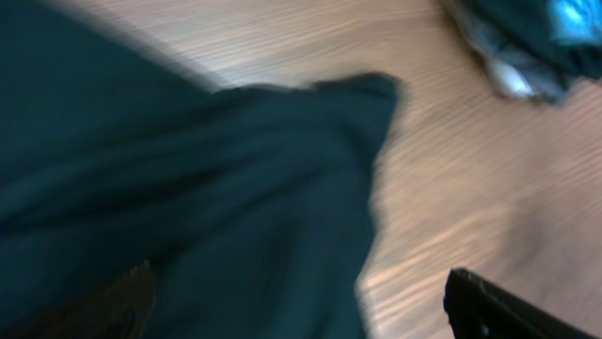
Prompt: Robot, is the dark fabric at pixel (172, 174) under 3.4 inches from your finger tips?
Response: no

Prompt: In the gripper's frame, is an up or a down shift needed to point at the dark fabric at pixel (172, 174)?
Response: down

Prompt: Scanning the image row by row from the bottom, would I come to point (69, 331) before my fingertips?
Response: yes

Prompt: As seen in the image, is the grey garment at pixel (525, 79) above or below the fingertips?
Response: above

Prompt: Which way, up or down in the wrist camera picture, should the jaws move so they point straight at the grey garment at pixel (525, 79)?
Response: up

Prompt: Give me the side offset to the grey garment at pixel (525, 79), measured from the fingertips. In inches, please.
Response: right by 9.2 inches

